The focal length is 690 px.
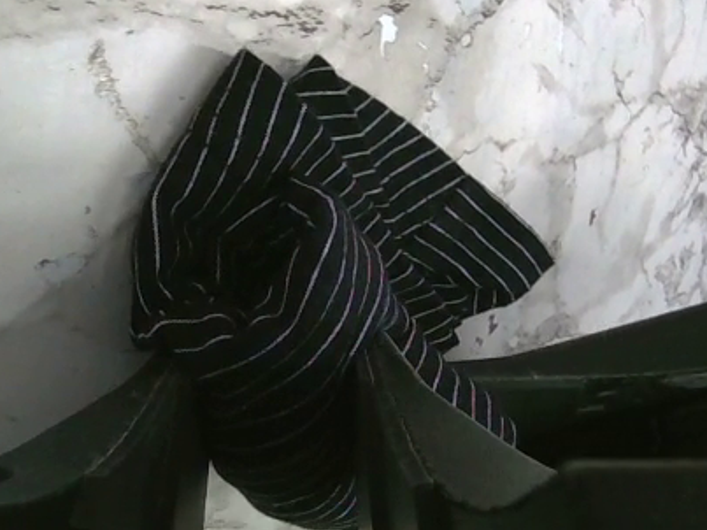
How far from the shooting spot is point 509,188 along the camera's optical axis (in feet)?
0.79

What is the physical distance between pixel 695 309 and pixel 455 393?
0.08 metres

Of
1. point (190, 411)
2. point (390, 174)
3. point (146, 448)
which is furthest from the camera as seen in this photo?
point (390, 174)

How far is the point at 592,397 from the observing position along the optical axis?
7.51 inches

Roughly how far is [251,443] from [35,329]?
45mm

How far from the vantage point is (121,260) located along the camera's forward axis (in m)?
0.13

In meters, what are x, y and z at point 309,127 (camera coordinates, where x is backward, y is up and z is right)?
(-0.145, 0.029, -0.009)

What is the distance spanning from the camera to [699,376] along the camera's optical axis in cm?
18.3

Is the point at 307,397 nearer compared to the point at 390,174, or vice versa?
the point at 307,397

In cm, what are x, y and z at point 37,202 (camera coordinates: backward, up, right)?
(-11.5, 1.1, -5.4)

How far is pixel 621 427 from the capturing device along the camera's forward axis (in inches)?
8.34

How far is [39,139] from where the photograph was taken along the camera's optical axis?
0.11 meters

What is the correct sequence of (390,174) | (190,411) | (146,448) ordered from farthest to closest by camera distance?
(390,174) > (190,411) > (146,448)

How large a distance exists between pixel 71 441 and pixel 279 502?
0.07 meters

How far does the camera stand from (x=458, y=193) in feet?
0.58

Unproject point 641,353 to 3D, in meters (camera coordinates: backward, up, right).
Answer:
(-0.188, -0.024, 0.077)

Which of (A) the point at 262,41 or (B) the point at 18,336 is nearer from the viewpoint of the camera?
(B) the point at 18,336

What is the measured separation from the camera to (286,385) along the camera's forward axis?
0.13m

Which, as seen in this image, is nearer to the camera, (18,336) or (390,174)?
(18,336)

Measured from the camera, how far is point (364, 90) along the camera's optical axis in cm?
15.9

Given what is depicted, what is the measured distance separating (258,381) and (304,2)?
80 mm

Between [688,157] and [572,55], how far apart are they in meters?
0.17

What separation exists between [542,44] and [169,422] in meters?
0.18
